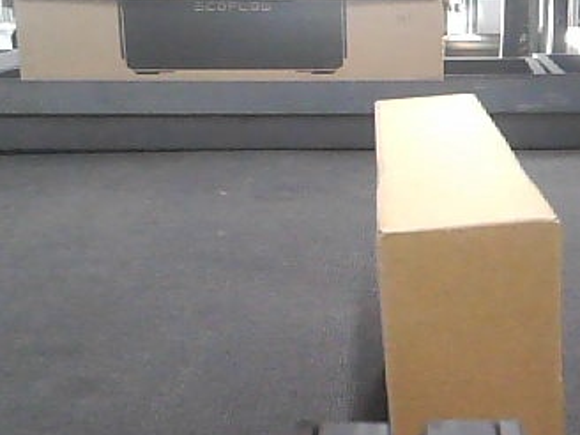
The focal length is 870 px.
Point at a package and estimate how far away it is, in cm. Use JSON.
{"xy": [471, 241], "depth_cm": 24.4}
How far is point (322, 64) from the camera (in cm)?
98.6
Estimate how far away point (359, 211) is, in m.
0.77
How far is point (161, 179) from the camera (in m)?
0.88
